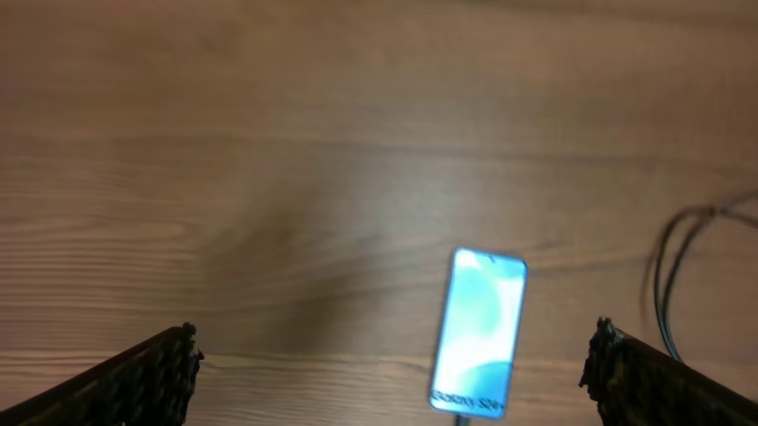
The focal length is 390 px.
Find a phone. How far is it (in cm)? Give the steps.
Position in the image: (488, 273)
Endpoints: (441, 328), (516, 340)
Apparent size = √((516 - 441)² + (340 - 328)²) = 76 px
True size ≈ 7.5 cm
Depth = focal length × true size / apparent size = 390 × 7.5 / 76 = 38.5 cm
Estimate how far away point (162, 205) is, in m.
0.369
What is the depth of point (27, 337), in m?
0.352
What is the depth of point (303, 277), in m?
0.375
